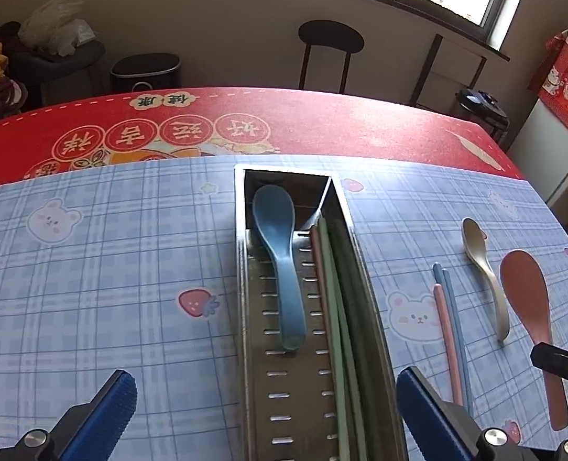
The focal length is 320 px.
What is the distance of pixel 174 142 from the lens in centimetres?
36.9

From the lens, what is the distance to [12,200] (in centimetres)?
26.5

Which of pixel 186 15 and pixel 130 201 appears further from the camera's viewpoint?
pixel 186 15

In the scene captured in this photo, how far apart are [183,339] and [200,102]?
0.363 meters

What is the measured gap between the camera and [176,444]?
16.0 centimetres

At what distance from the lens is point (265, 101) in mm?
481

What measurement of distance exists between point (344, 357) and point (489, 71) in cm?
182.7

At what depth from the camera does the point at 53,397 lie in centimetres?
15.7

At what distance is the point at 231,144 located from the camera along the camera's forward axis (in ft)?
1.251

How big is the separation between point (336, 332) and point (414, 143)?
384mm

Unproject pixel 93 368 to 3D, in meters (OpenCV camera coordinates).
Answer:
(-0.132, 0.092, 0.180)

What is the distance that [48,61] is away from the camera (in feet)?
2.079

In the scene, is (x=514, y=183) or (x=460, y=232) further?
(x=514, y=183)

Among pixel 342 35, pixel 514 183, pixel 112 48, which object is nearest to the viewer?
pixel 514 183

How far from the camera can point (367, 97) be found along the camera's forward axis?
136.9 centimetres

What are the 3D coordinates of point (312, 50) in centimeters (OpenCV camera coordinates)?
(11.8, -70.3, 111.3)

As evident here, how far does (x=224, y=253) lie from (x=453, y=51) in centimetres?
158.7

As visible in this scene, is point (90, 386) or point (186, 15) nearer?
point (90, 386)

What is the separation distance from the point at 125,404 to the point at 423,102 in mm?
1710

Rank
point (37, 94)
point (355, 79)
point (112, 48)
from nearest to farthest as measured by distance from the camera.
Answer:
point (37, 94), point (112, 48), point (355, 79)

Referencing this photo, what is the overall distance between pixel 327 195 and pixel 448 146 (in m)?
0.360

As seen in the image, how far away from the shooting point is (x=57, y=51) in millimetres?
658

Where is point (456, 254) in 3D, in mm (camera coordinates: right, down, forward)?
(196, 21, 330)
